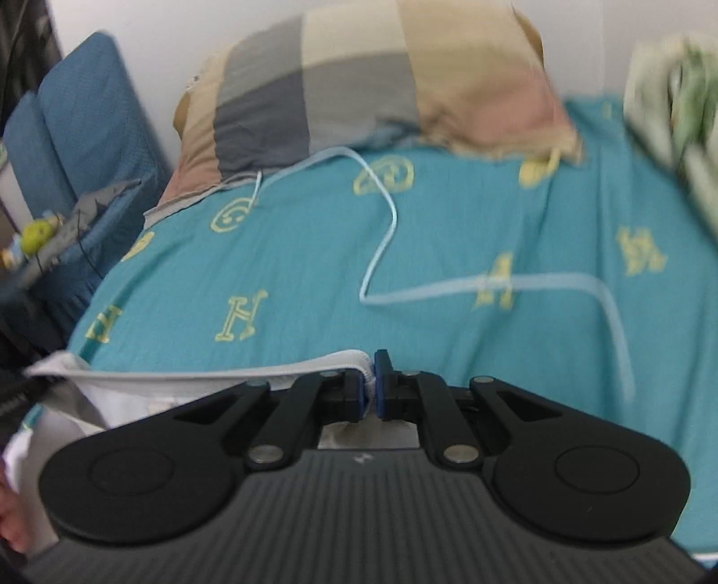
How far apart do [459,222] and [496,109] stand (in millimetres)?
260

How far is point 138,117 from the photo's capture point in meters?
0.738

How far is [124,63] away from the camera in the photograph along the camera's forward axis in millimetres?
636

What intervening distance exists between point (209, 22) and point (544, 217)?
0.879 meters

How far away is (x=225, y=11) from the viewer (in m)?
0.573

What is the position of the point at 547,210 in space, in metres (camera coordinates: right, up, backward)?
(0.169, 0.065, -0.272)

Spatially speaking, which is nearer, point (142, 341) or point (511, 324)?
point (511, 324)

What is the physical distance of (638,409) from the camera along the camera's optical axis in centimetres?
13.1

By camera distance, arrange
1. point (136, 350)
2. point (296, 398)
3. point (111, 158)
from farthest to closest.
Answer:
1. point (111, 158)
2. point (136, 350)
3. point (296, 398)

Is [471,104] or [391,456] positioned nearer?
[391,456]

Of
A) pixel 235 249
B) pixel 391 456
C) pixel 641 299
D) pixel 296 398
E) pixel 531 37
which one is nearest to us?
pixel 391 456

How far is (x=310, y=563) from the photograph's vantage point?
33 mm

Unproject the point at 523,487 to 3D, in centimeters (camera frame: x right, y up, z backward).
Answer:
(2.8, -3.6, -4.5)

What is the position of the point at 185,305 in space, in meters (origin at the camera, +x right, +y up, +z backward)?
(-0.175, -0.024, -0.292)

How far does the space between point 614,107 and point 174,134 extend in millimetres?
1080

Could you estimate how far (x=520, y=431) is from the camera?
0.060 meters

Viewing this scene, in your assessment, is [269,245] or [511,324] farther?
[269,245]

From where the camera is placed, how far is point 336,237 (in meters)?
0.302

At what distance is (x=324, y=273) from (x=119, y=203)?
72.0 centimetres

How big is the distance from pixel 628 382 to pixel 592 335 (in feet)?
0.134

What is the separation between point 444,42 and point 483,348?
50.6 cm

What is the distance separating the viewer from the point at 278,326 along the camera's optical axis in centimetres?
23.9

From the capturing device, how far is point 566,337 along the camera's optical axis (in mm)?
180
